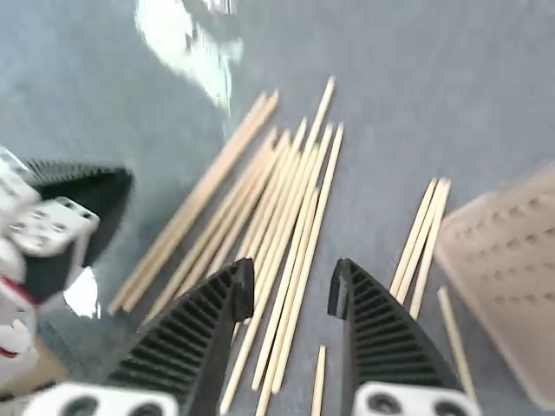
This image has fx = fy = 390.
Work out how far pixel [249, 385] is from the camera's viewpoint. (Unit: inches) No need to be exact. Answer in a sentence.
Looking through the camera, pixel [249, 385] is about 10 inches away.
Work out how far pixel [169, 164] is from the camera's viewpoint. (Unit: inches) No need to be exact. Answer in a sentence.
Looking through the camera, pixel [169, 164] is about 12 inches away.
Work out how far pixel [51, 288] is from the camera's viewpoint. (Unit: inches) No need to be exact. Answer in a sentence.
Looking through the camera, pixel [51, 288] is about 6 inches away.
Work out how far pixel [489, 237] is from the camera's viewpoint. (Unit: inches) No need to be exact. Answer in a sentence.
Looking through the camera, pixel [489, 237] is about 9 inches away.
